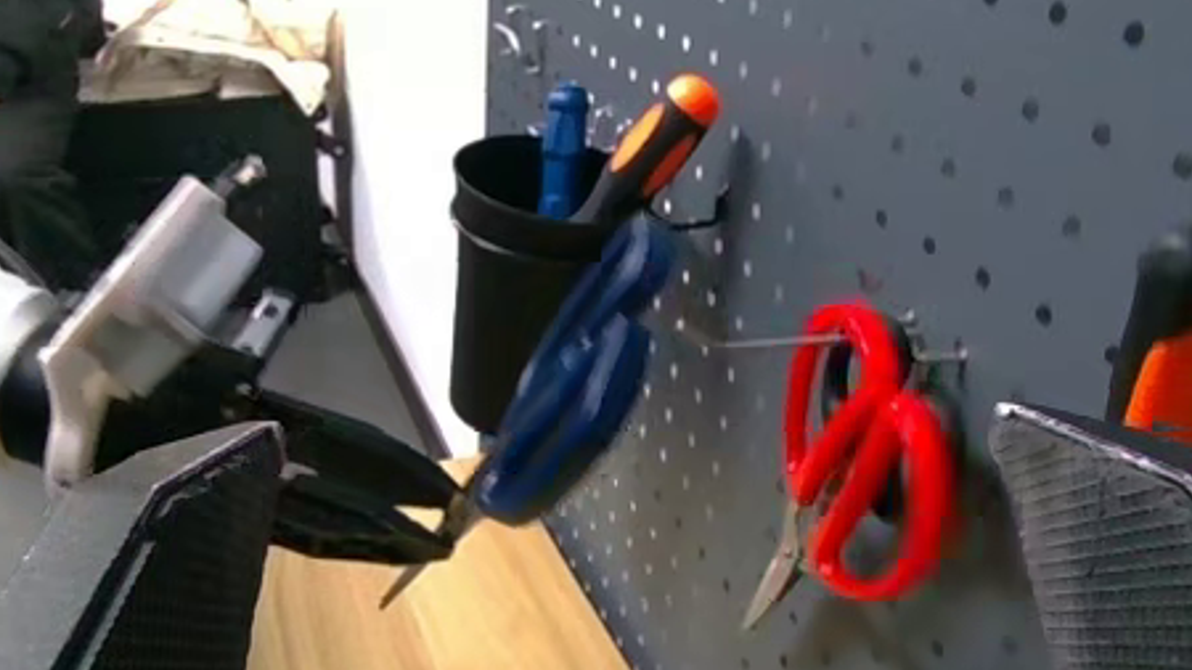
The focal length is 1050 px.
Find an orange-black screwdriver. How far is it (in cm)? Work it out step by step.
Position in the image: (655, 149)
Opposite edges: (603, 221), (706, 80)
Size in the image = sqrt((706 - 603)^2 + (221 - 80)^2) = 175 px
Real size ≈ 6.7 cm
Distance = focal length * real size / size in the image = 1050 * 6.7 / 175 = 40.2 cm
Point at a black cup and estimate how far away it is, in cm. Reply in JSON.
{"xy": [525, 258], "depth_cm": 42.1}
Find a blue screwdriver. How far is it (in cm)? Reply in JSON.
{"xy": [568, 104], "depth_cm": 44.2}
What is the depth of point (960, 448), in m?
0.308
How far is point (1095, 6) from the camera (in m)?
0.241
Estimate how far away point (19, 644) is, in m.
0.064
